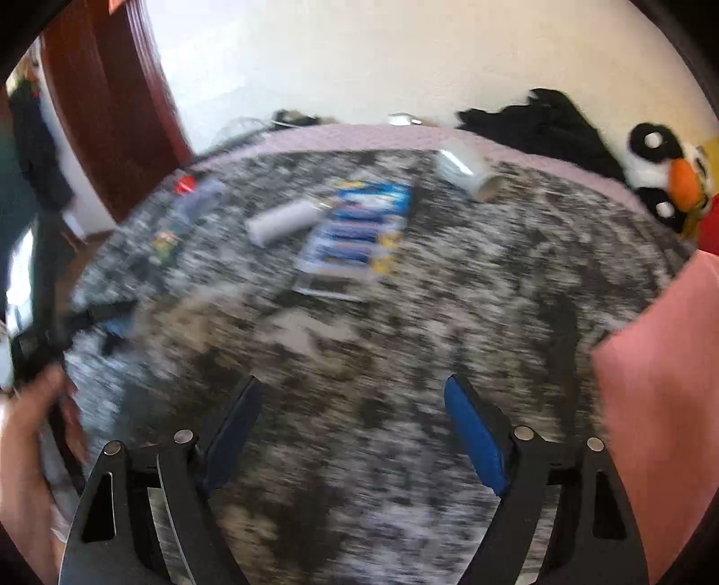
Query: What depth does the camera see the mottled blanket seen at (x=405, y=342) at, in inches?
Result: Roughly 8 in.
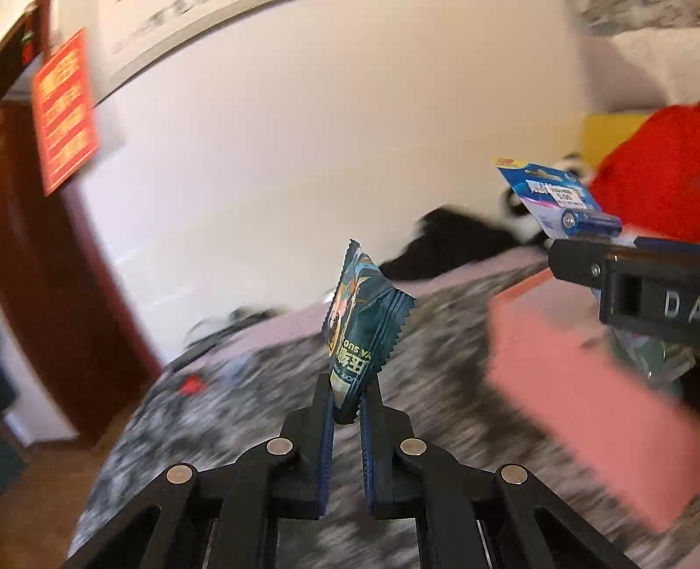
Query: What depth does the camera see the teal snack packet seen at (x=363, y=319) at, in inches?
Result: Roughly 4 in.
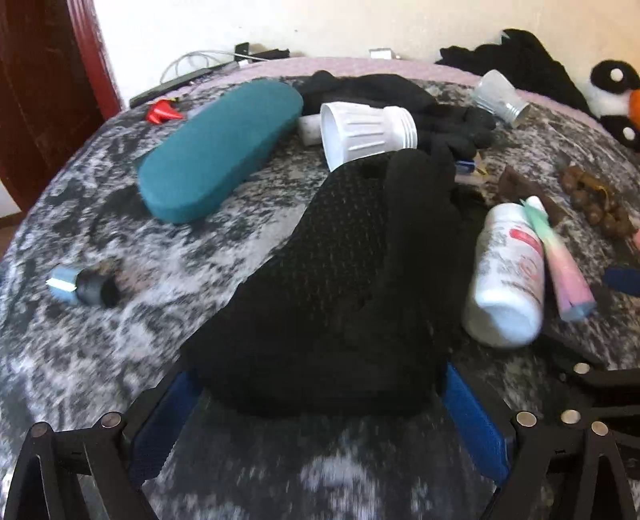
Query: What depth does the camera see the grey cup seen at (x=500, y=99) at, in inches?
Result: Roughly 8 in.
